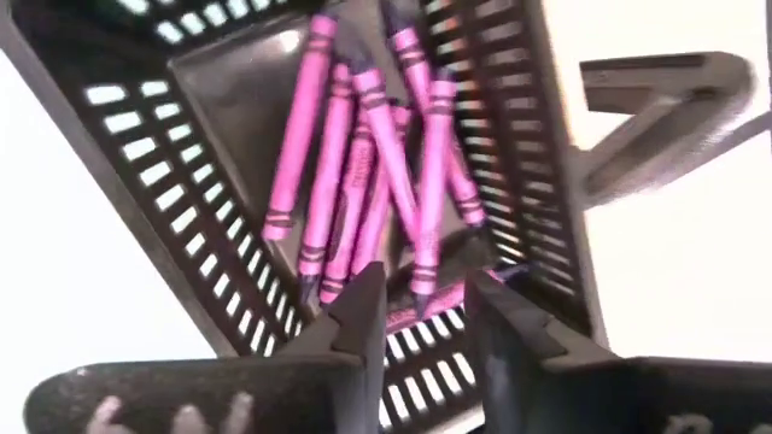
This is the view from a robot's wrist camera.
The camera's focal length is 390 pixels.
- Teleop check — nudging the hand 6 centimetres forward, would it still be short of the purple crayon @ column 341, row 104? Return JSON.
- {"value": false}
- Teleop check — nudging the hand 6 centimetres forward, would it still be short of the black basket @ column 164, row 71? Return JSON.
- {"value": false}
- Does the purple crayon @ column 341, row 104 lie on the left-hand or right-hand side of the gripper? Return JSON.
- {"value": "left"}
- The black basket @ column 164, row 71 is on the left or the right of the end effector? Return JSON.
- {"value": "left"}
